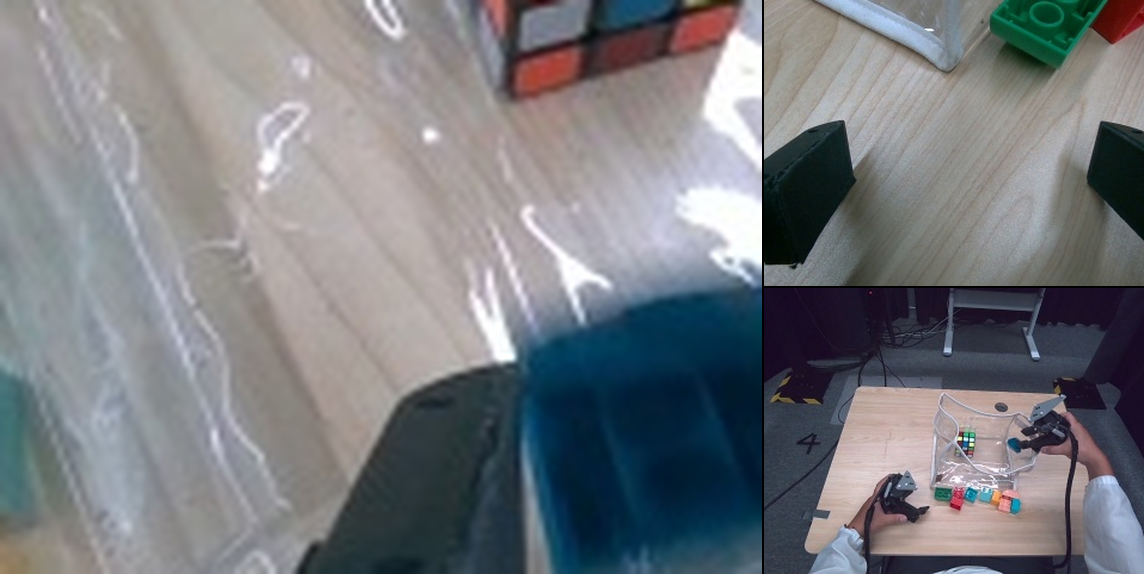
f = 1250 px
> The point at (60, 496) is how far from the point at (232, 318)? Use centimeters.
around 5 cm
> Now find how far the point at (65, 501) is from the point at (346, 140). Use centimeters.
around 9 cm
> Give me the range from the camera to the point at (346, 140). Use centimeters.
around 28 cm
